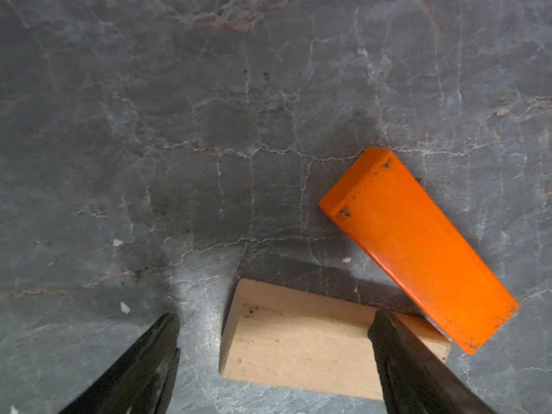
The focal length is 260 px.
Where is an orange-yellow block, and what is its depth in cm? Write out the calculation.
Location: (378, 203)
Edge pixels: (392, 279), (449, 221)
Size in pixels = sqrt((449 - 392)^2 + (279 - 221)^2) = 81 px
Physical size: about 2.7 cm
Distance = focal length * physical size / size in pixels = 260 * 2.7 / 81 = 8.7 cm
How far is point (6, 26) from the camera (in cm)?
7.0
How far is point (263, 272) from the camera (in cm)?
9.8
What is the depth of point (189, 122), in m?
0.083
